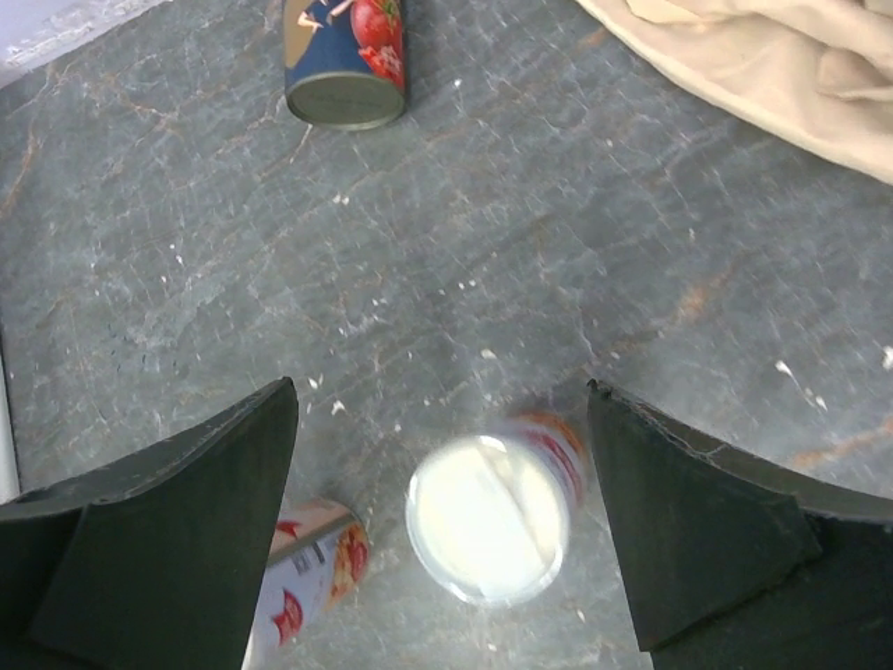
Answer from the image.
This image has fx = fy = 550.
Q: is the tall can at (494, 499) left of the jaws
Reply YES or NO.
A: NO
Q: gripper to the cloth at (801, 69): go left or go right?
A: right
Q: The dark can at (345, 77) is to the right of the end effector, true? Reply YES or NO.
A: NO
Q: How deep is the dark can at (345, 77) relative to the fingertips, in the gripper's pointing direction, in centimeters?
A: 22.4
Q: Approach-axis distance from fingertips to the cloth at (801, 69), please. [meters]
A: 0.195
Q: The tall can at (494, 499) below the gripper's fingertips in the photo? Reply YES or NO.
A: YES
